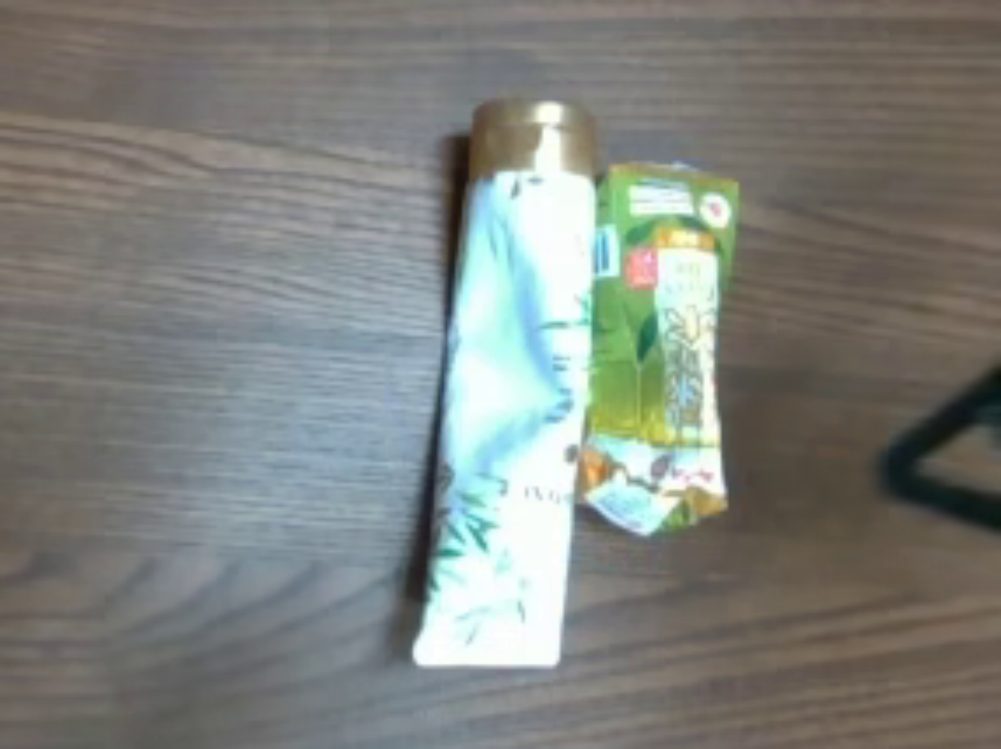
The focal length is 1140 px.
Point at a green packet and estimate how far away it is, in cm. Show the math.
Position in the image: (656, 488)
Endpoints: (650, 534), (667, 167)
Size in the image = √((667 − 650)² + (534 − 167)²) = 367 px
Real size ≈ 14.0 cm
Depth = focal length × real size ÷ size in the image = 1140 × 14.0 ÷ 367 = 43.5 cm
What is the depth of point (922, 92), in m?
0.508
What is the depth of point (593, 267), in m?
0.421
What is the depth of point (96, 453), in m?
0.422
